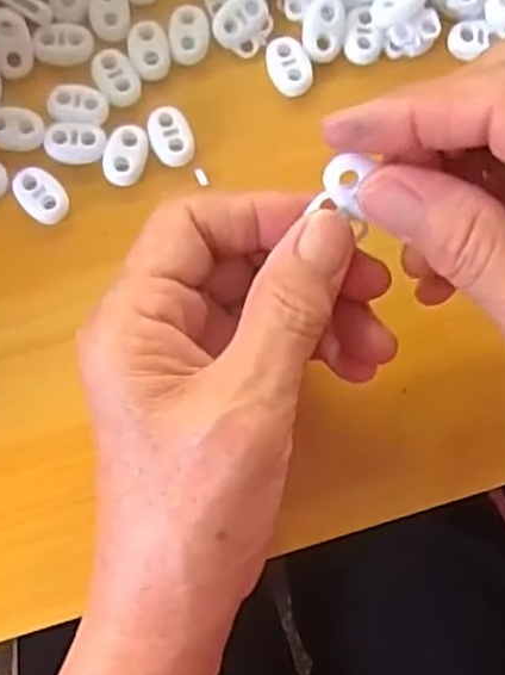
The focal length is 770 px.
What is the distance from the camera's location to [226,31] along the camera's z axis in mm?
302

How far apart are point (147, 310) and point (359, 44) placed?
15.5 cm

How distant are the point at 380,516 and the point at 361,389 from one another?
1.78 inches

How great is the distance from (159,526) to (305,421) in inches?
3.36

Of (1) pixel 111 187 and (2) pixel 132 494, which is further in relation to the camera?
(1) pixel 111 187

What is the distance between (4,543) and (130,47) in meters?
0.19

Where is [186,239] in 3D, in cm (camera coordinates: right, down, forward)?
(-1.9, -2.7, 21.9)

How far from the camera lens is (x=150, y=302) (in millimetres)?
211

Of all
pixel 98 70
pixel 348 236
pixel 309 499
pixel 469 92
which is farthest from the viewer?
pixel 98 70

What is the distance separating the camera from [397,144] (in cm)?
20.8

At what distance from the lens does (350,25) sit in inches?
12.00

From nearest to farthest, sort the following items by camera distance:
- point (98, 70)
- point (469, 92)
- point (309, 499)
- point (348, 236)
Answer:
1. point (469, 92)
2. point (348, 236)
3. point (309, 499)
4. point (98, 70)

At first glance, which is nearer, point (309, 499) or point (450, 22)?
point (309, 499)

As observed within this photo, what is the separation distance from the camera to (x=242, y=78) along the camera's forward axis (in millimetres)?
304

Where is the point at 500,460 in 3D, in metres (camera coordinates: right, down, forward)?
(0.086, 0.043, 0.272)

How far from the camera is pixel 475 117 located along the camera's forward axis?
0.20 meters

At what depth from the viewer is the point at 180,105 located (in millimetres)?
297

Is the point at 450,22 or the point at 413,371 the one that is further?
the point at 450,22

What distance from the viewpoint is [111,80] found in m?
0.29

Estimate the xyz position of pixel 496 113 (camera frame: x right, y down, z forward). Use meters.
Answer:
(0.057, -0.052, 0.193)

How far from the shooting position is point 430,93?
200 mm

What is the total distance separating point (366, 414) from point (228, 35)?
151 millimetres

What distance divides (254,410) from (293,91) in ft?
0.50
